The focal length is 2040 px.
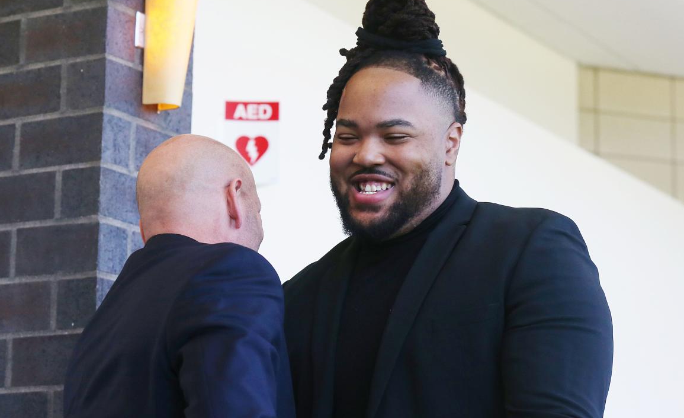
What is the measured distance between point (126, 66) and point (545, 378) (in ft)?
7.37

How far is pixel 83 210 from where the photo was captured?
4.70 meters

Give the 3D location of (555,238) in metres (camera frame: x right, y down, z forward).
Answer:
(0.33, 0.05, 3.11)

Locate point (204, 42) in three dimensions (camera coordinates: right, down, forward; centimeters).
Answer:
(-56, -67, 820)

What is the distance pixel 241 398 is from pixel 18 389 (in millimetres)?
2094

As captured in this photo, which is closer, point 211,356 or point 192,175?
point 211,356

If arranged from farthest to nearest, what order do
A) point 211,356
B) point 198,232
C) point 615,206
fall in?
point 615,206, point 198,232, point 211,356

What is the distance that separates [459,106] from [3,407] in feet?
5.64

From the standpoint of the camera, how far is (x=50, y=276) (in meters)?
4.74

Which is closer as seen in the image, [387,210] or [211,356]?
[211,356]

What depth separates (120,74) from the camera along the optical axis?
4832mm

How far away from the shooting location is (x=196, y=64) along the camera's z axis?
804 centimetres

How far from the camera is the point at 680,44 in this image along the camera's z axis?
49.0ft

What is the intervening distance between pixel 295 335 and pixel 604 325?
711 millimetres

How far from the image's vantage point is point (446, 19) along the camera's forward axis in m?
12.7

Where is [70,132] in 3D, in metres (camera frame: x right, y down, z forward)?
(-0.64, -0.18, 4.79)

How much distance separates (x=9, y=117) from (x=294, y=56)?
4.05 m

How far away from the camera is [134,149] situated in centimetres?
485

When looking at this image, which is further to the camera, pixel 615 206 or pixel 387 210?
pixel 615 206

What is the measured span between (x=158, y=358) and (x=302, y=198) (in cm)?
598

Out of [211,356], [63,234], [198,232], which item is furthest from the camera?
[63,234]

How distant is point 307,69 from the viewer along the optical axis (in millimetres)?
9039

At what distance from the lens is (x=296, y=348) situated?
349 cm
